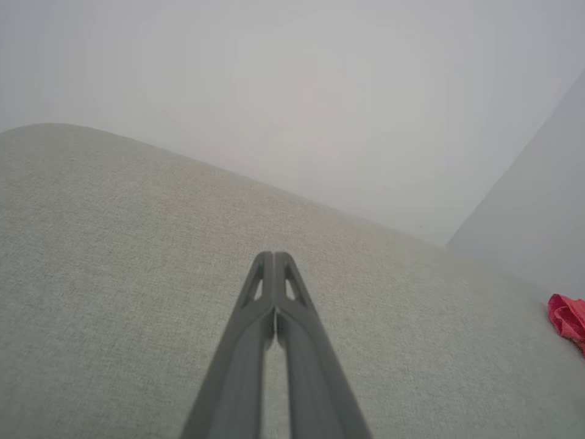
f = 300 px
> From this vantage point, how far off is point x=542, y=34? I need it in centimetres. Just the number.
59.4
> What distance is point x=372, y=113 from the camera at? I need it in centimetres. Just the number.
68.1
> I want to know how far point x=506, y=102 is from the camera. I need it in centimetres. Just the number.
66.8
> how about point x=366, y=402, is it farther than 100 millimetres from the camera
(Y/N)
Y
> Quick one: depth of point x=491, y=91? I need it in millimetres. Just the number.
655
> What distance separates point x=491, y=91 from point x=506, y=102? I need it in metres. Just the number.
0.047
